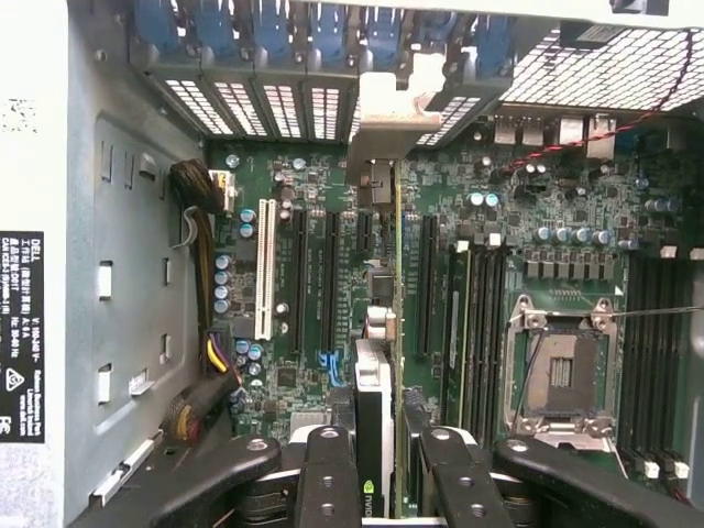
Of the spot at [682, 429] and the spot at [442, 96], the lower depth value goes to the spot at [442, 96].
Measured from the camera, the spot at [306, 139] is 27 cm away.
A straight line from the spot at [682, 429] to the spot at [306, 139] would be 32 cm long.
